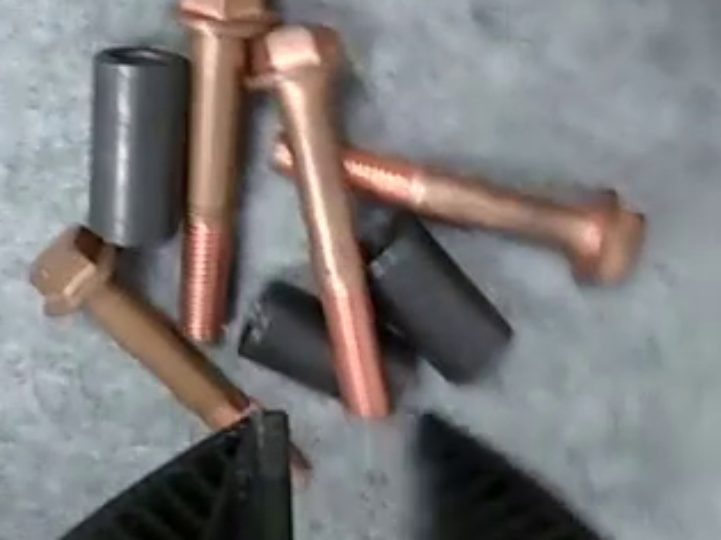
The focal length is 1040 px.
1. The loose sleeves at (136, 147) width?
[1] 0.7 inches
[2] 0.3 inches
1
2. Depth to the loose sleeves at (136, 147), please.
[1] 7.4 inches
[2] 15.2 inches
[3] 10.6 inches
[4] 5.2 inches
1
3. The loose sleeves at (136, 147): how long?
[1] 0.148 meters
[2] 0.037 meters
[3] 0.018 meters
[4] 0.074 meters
2
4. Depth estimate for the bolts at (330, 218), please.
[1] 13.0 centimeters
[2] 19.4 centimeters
2
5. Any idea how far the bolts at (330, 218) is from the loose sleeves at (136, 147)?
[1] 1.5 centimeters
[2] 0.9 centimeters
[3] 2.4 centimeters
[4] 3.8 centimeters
4
